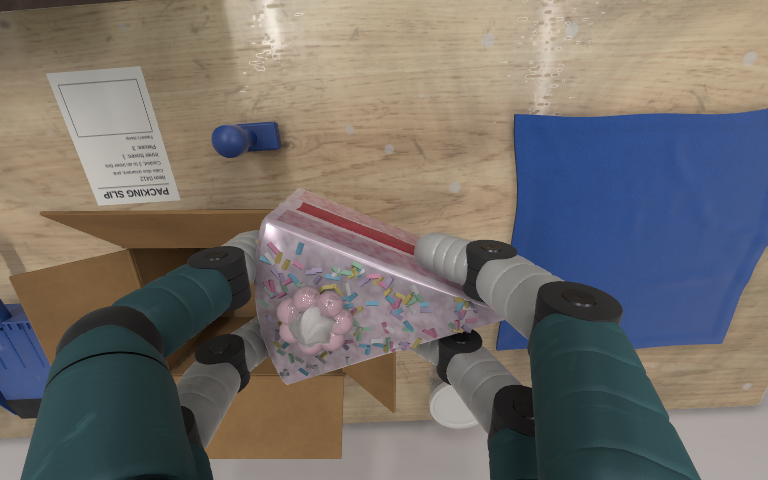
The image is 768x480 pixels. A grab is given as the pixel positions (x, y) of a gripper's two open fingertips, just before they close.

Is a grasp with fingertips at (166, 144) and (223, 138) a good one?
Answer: No

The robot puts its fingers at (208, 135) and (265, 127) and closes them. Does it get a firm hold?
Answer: Yes

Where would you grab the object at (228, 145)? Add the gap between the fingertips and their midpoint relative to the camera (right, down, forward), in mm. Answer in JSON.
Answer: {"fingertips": [[230, 112], [247, 165]], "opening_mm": 52, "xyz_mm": [-148, -102, 332]}

